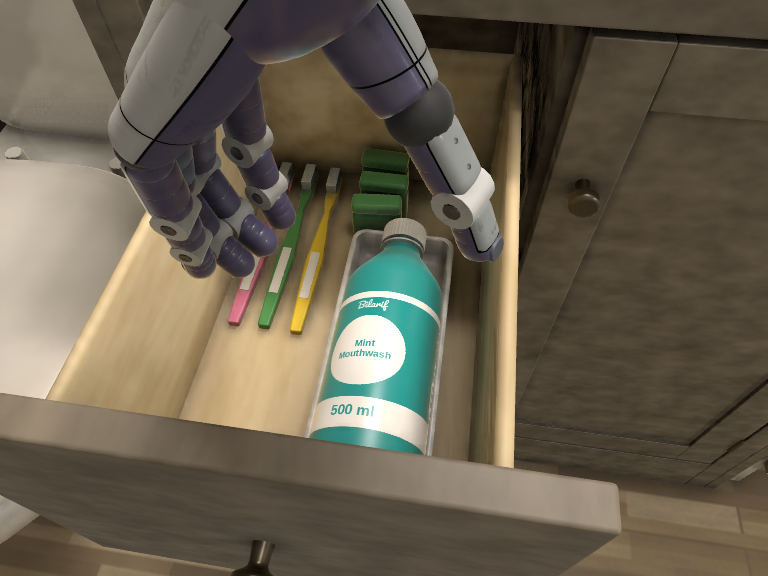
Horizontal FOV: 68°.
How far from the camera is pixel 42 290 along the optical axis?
617mm

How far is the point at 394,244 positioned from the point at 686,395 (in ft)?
1.51

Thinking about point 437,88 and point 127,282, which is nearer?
point 437,88

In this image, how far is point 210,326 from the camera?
468 millimetres

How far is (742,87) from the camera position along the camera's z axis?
0.36 m

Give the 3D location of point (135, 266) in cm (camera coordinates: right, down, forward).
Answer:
(-15.0, -1.3, 34.2)

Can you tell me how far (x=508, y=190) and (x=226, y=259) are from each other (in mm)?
201

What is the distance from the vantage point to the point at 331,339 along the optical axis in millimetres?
432

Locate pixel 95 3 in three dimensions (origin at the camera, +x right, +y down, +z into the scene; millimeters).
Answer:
(-192, -189, 378)

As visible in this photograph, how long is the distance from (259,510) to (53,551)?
33.04 inches

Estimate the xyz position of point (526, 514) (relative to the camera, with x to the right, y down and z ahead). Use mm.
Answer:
(46, 74, 185)

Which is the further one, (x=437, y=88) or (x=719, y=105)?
(x=719, y=105)

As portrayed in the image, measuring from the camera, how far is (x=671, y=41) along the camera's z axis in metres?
0.34

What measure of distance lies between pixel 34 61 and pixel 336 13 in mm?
775

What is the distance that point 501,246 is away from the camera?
0.21 m

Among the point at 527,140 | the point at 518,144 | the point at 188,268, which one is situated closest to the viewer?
the point at 188,268

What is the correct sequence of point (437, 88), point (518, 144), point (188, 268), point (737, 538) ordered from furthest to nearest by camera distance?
1. point (737, 538)
2. point (518, 144)
3. point (188, 268)
4. point (437, 88)

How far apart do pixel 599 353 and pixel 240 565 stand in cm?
44.7

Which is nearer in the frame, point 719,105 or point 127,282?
point 127,282

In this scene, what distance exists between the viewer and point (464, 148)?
7.33 inches

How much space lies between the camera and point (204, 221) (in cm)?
22.9

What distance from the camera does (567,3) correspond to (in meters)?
0.33

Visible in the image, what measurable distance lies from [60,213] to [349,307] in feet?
1.54
